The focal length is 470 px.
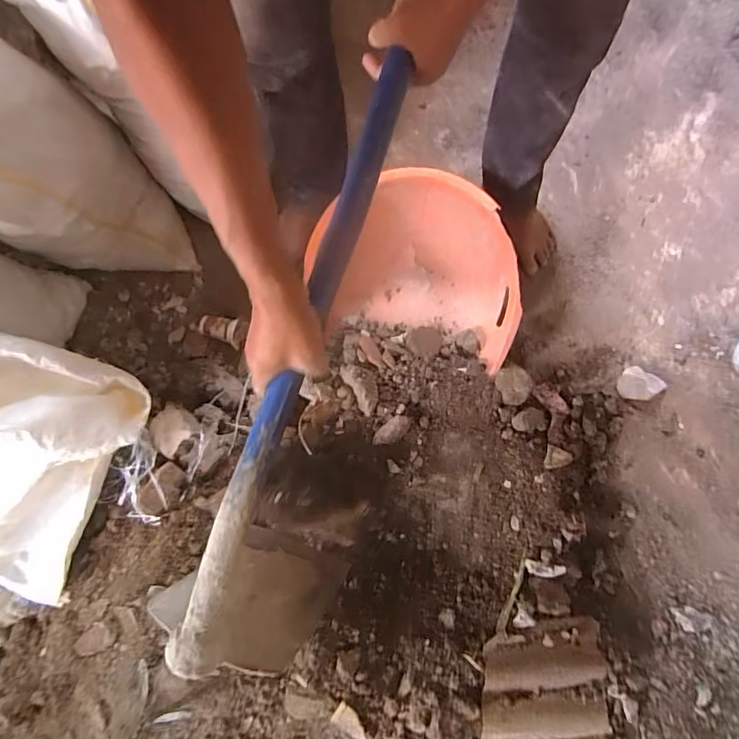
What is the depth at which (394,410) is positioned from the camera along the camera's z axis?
901 mm

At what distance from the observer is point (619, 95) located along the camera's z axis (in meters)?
1.053

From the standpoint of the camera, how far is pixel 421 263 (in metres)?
1.038

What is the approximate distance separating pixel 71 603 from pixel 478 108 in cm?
124.9

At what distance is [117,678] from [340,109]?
998 mm

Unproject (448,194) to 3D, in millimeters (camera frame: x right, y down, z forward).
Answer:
(159, -349, 950)

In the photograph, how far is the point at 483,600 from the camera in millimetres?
817

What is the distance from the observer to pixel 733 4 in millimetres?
992

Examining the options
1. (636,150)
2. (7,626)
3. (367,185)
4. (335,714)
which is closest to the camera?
(367,185)

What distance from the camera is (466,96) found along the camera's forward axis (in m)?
1.074

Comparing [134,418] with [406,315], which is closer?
[134,418]

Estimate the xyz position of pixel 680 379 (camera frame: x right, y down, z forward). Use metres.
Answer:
(0.643, 0.021, 0.955)

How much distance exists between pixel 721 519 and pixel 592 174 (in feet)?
2.471

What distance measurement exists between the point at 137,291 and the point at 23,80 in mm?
404

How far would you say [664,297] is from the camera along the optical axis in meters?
0.987

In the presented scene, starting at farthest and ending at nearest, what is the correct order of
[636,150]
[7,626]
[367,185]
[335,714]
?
1. [636,150]
2. [7,626]
3. [335,714]
4. [367,185]

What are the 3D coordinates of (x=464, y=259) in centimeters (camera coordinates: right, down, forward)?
(20.0, -23.0, 99.2)

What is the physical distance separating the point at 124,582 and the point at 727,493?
1.102 m

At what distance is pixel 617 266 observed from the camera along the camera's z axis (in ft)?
3.344

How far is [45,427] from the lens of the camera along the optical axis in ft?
2.234

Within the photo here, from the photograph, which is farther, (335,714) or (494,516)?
(494,516)

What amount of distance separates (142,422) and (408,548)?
52.3 cm

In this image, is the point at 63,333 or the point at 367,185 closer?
the point at 367,185
